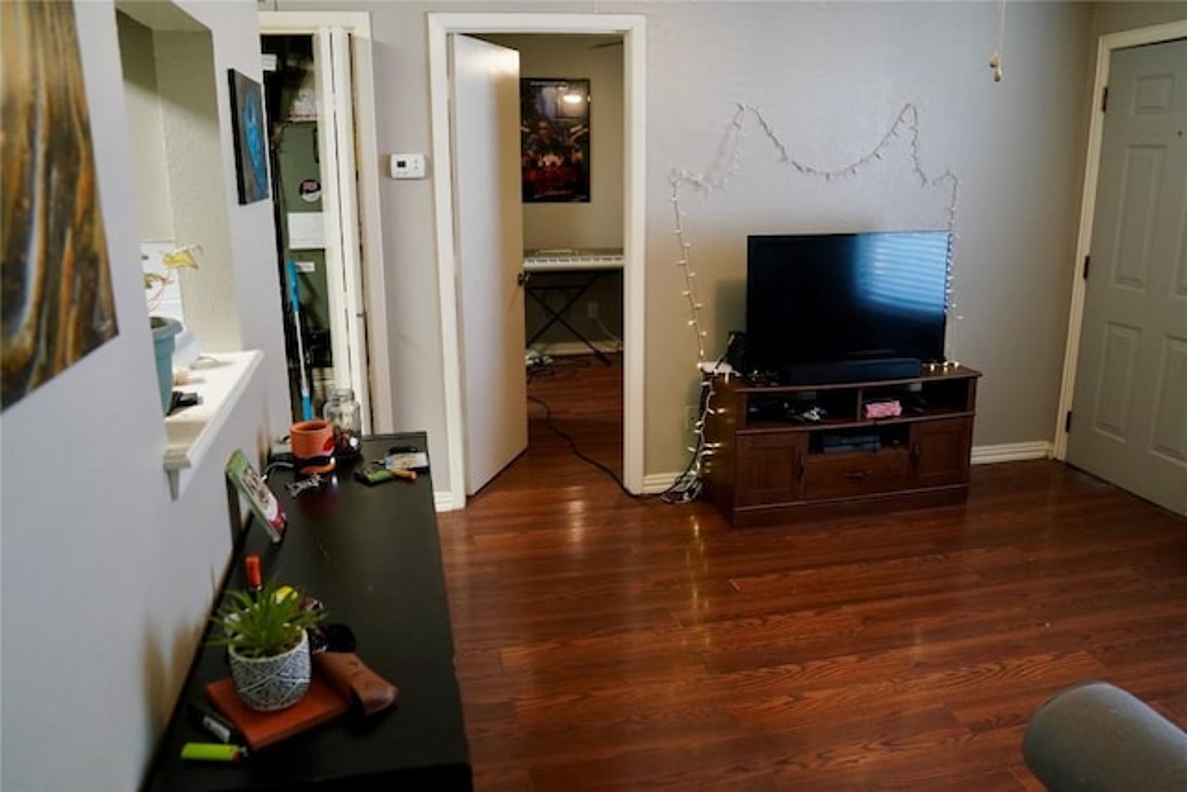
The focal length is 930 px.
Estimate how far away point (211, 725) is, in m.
1.313
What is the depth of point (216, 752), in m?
1.267
